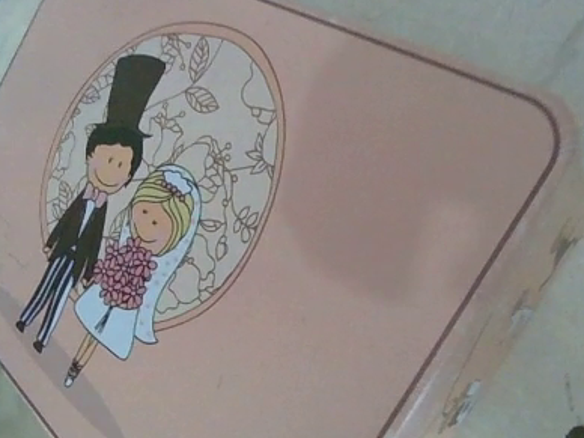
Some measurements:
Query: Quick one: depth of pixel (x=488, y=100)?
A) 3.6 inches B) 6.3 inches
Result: B) 6.3 inches
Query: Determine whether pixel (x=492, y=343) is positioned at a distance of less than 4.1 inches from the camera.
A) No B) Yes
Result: A) No
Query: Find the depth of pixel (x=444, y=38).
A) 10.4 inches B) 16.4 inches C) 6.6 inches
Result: A) 10.4 inches
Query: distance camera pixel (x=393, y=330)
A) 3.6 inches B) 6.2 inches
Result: B) 6.2 inches
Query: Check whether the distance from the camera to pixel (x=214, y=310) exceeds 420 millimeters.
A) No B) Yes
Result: A) No
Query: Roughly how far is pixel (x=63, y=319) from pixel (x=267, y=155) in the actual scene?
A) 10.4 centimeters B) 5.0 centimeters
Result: A) 10.4 centimeters
